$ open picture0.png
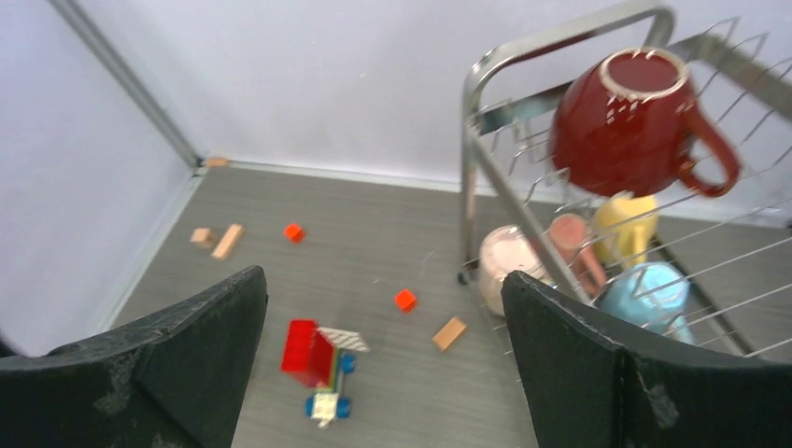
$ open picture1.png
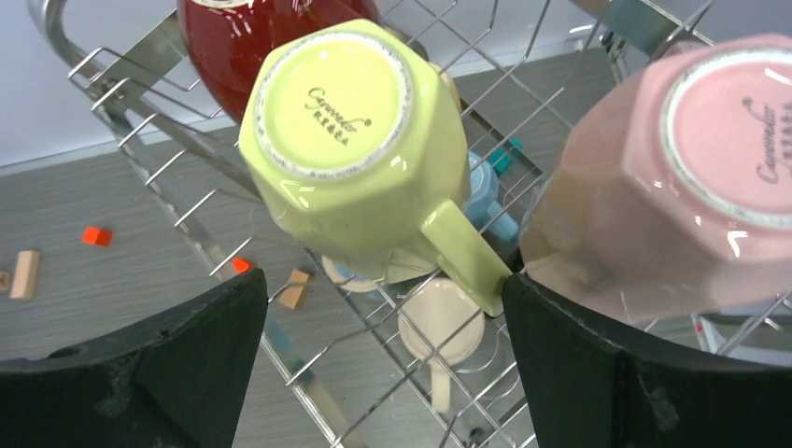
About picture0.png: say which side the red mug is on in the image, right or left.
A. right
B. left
A
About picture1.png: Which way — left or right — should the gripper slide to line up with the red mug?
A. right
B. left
B
